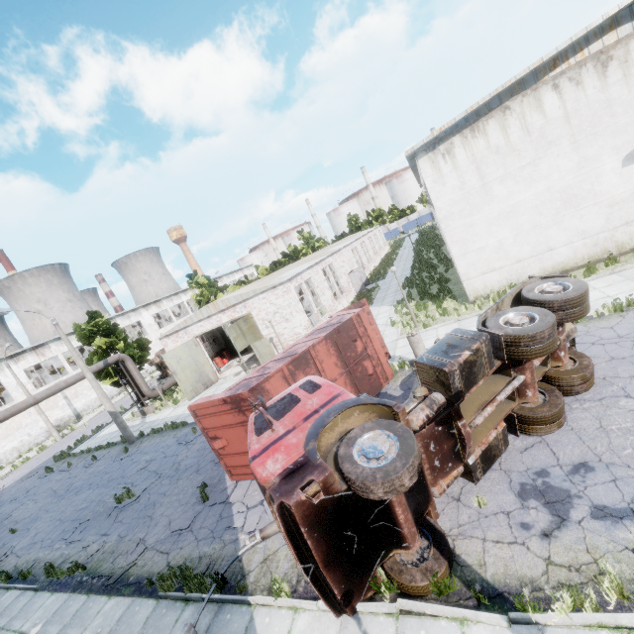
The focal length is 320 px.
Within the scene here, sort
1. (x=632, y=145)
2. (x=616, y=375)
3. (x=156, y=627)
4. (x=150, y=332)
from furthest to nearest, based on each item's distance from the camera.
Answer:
(x=150, y=332) → (x=632, y=145) → (x=616, y=375) → (x=156, y=627)

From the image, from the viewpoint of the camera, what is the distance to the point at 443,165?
14.7 m

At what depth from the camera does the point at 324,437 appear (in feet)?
18.5

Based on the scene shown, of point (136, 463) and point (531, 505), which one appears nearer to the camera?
point (531, 505)

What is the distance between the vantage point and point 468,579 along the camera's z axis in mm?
5207

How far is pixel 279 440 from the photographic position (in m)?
5.79

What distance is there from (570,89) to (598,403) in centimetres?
1269

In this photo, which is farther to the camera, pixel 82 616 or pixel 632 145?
pixel 632 145

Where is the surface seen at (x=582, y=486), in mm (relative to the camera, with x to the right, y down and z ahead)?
(4811, 3073, 5734)

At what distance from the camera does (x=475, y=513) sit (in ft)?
20.2

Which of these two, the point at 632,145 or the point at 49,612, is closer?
the point at 49,612

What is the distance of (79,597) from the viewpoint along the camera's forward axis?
8.96 m

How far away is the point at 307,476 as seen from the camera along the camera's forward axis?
15.8 feet

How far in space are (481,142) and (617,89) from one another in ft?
15.5

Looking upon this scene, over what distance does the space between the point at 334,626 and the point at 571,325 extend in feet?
27.0

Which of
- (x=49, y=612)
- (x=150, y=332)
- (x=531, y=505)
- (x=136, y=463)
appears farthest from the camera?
(x=150, y=332)

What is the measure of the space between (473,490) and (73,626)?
10454 millimetres

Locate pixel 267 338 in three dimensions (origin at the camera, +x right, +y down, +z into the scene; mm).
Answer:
(-3459, 1502, 22359)

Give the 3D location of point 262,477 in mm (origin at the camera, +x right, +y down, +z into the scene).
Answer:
(-887, 2597, 5113)

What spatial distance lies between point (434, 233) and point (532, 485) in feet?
163

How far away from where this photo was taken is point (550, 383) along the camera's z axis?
795 cm

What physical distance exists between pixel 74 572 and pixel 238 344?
12363 mm

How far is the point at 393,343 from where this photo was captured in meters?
16.1
